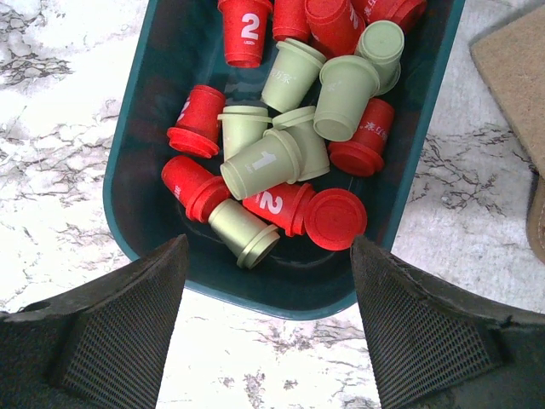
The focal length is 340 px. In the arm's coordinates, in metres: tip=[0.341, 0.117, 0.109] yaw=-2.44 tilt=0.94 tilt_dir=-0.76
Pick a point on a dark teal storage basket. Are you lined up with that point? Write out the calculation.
Dark teal storage basket: pixel (303, 281)
Spot straight below the gripper: (282, 239)
Gap right in the image ≈ 0.014 m
Gap up in the image ≈ -0.028 m
Image right, in the arm's axes = (cos(yaw), sin(yaw)) = (cos(-2.44), sin(-2.44)) = (-0.764, -0.645)
Image up, in the arm's axes = (-sin(yaw), cos(yaw)) = (0.645, -0.764)
Move = gap right × image right + gap up × image up = 0.014 × (-0.764, -0.645) + (-0.028) × (0.645, -0.764) = (-0.029, 0.012) m
Goal = tip + move = (0.341, 0.117) + (-0.029, 0.012) = (0.312, 0.129) m
Length of the move = √((-0.029)² + 0.012²) = 0.031 m
Lined up (within 0.02 m)? 0.031 ≥ 0.02, so no
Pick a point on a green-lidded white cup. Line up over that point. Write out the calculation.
Green-lidded white cup: pixel (298, 121)
Spot straight below the gripper: (282, 239)
Gap right in the image ≈ 0.013 m
Gap up in the image ≈ 0.073 m
Image right, in the arm's axes = (cos(yaw), sin(yaw)) = (cos(-2.44), sin(-2.44)) = (-0.764, -0.645)
Image up, in the arm's axes = (-sin(yaw), cos(yaw)) = (0.645, -0.764)
Move = gap right × image right + gap up × image up = 0.013 × (-0.764, -0.645) + 0.073 × (0.645, -0.764) = (0.037, -0.064) m
Goal = tip + move = (0.341, 0.117) + (0.037, -0.064) = (0.378, 0.053) m
Length of the move = √(0.037² + (-0.064)²) = 0.074 m
Lined up before moving (within 0.02 m)? 0.074 ≥ 0.02, so no
